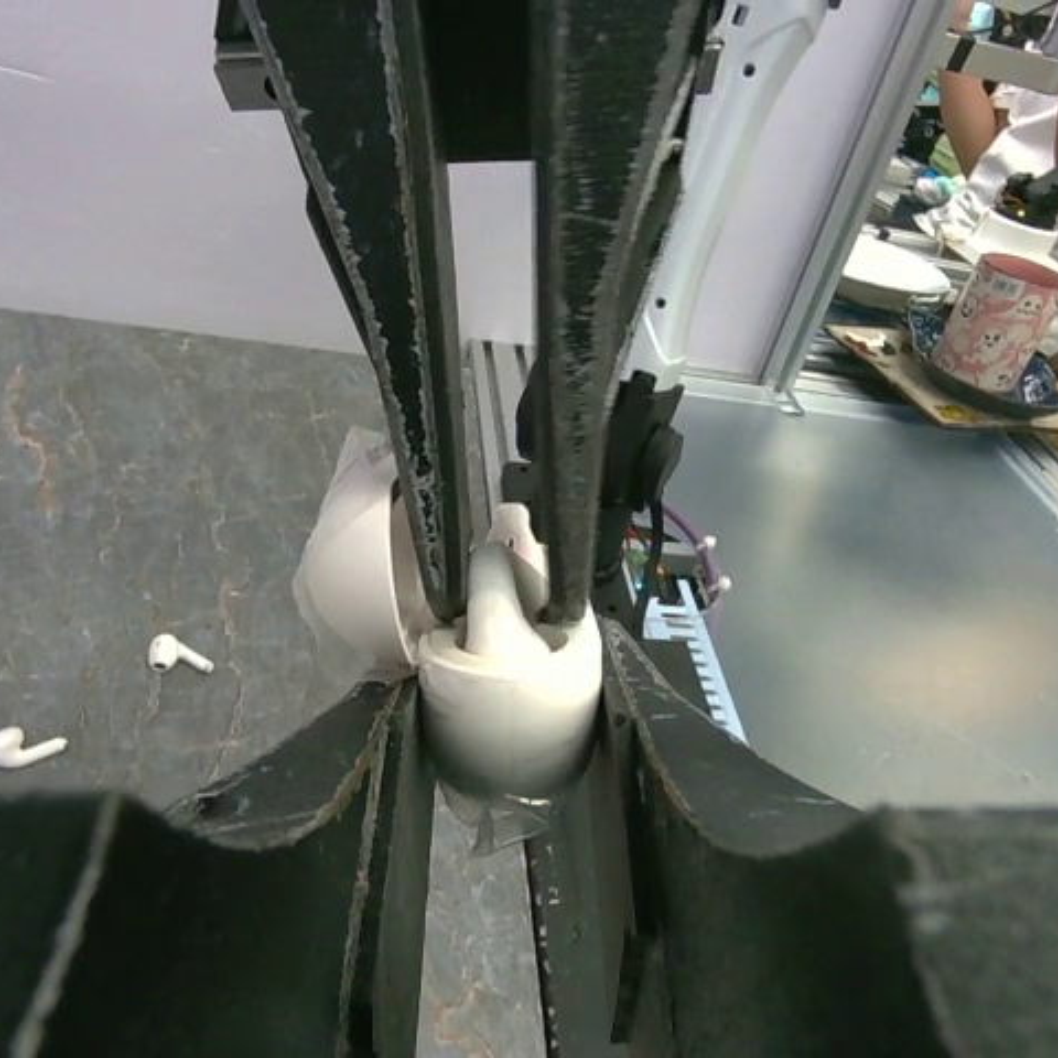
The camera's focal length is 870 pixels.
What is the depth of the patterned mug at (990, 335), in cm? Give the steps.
Physical size: about 12.8 cm
Endpoints: (966, 382), (1032, 260)
Apparent size = sqrt((1032 - 966)^2 + (382 - 260)^2) = 139 px
Distance from the camera = focal length * physical size / apparent size = 870 * 12.8 / 139 = 80.1 cm
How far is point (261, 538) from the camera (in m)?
0.52
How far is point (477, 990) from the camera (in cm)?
34.0
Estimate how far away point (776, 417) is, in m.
0.79
